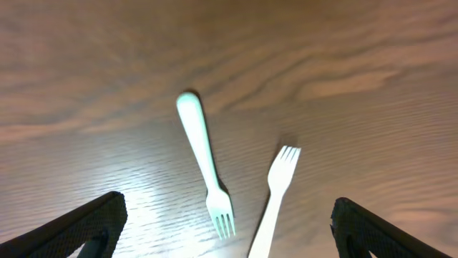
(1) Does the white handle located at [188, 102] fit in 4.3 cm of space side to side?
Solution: Yes
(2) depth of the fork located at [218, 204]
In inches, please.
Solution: The depth is 10.0 in.
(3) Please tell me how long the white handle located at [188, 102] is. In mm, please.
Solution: About 104 mm.
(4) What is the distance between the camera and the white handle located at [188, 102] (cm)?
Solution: Around 22.7 cm.
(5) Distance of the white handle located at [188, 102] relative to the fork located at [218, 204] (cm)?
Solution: roughly 11.5 cm
